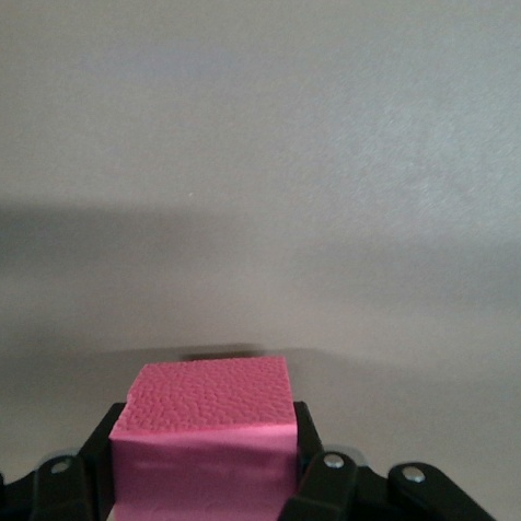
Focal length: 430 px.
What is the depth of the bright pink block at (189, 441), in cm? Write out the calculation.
Physical size ≈ 5.8 cm
Edges: (112, 441), (296, 441)
Apparent size = 296 − 112 = 184 px
Depth = focal length × physical size ÷ apparent size = 430 × 5.8 ÷ 184 = 13.6 cm
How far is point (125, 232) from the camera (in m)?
0.19
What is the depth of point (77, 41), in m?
0.18
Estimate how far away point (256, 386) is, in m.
0.16
